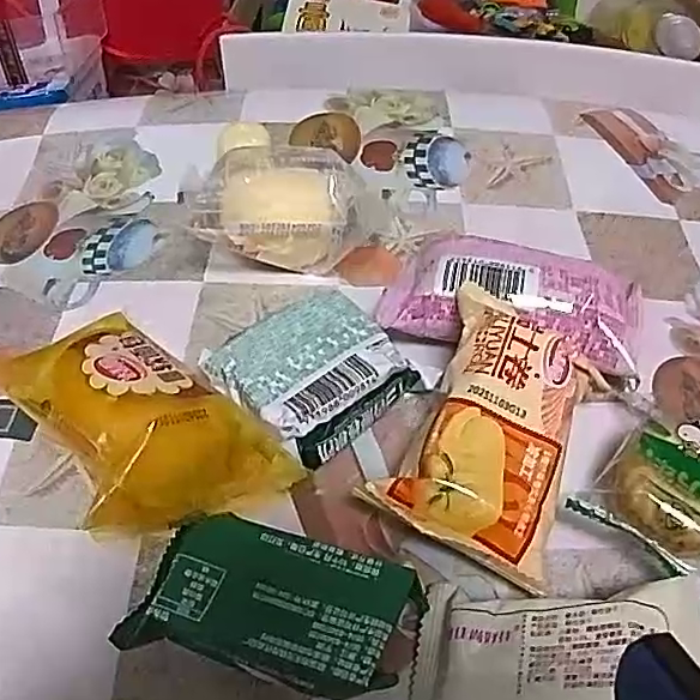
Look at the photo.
Set the gripper width for the green pack near (306, 613): how wide is it? Answer in a sentence.

The width of the green pack near (306, 613) is 4.3 centimeters.

How much does the green pack near (306, 613) measure along its longest side? Answer in a sentence.

The true length of the green pack near (306, 613), not its pixel size, is 7.0 centimeters.

Please report the distance between the lens and the green pack near (306, 613). Answer in a sentence.

The picture puts the green pack near (306, 613) at a depth of 20.1 centimeters.

